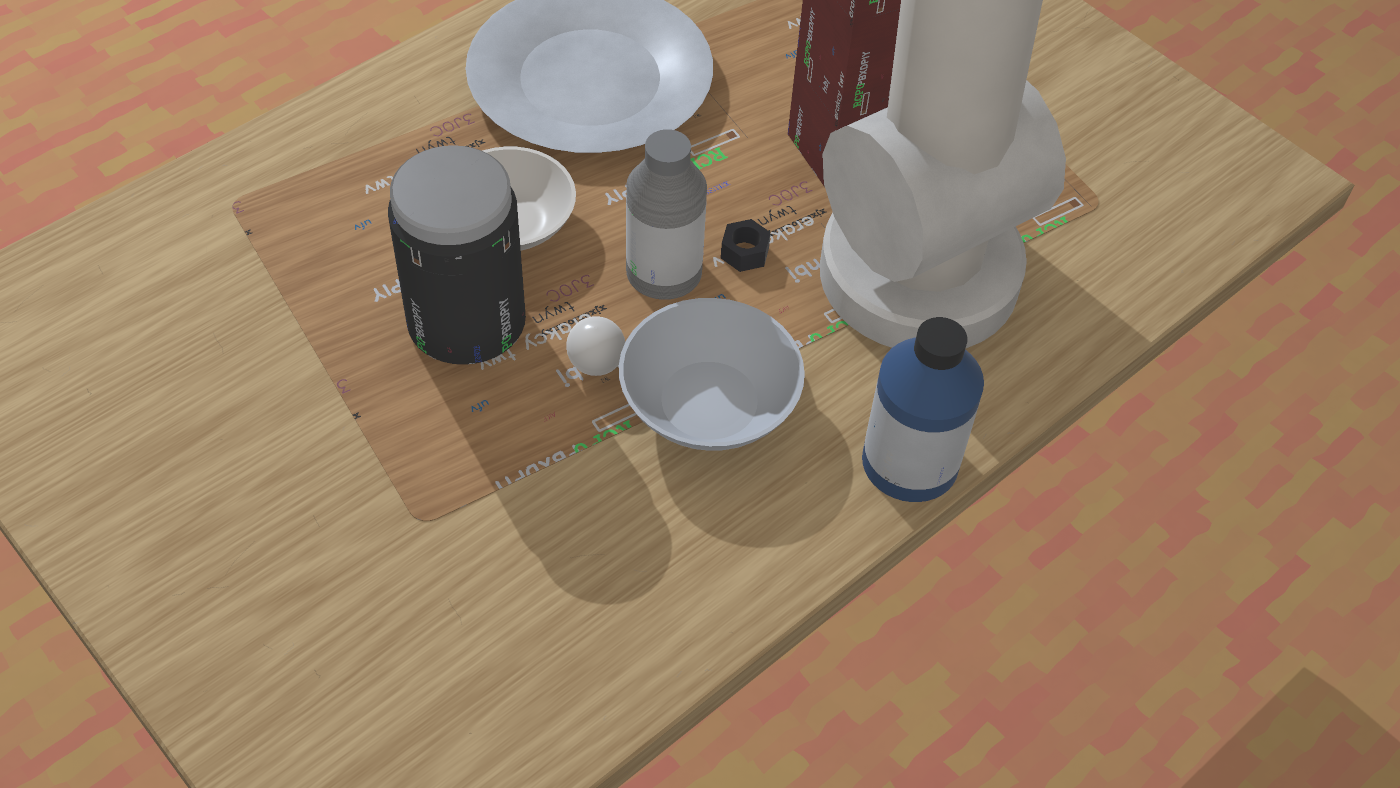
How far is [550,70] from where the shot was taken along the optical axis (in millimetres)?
1271

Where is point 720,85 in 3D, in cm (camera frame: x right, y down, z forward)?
(1.6, -24.2, 127.4)

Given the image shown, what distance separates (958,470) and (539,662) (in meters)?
0.297

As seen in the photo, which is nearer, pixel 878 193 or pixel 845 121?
pixel 878 193

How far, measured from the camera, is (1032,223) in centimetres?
120.0

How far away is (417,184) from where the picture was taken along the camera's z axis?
3.327 ft

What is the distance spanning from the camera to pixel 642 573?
101.3 cm

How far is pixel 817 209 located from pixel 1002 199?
0.192m

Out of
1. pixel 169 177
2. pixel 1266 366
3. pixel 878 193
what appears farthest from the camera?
pixel 1266 366

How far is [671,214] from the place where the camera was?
3.521 feet

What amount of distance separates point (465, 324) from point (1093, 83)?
0.559m

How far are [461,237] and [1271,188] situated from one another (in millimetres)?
628

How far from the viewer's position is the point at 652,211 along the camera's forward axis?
1.073 m

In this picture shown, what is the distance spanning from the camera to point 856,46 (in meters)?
1.097

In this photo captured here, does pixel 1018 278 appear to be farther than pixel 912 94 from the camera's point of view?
Yes

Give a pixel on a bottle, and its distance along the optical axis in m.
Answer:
(665, 218), 1.075 m

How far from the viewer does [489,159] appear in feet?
3.376

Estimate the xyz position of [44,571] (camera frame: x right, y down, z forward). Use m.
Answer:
(-0.403, 0.109, 0.998)
